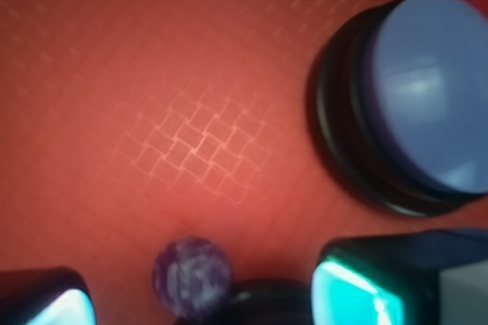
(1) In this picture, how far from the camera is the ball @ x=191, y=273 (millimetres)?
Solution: 89 mm.
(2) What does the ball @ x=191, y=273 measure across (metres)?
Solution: 0.024 m.
